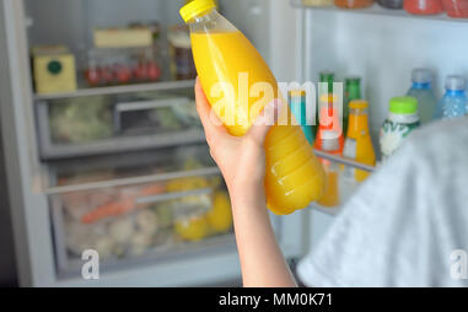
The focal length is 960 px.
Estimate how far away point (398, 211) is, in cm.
76.6
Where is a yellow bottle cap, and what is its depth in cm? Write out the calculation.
Pixel: (197, 7)
Edge pixels: (181, 16), (213, 0)
Apparent size = √((213 − 181)² + (16 − 0)²) = 36 px
Real size ≈ 4.0 cm
Distance = focal length × real size ÷ apparent size = 960 × 4.0 ÷ 36 = 106.7 cm
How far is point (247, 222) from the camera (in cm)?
92.3
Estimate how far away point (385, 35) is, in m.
1.586
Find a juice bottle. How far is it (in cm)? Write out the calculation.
Pixel: (247, 100)
Edge pixels: (193, 1), (308, 203)
Apparent size = √((308 − 193)² + (203 − 1)²) = 232 px
Real size ≈ 26.4 cm
Distance = focal length × real size ÷ apparent size = 960 × 26.4 ÷ 232 = 109.2 cm
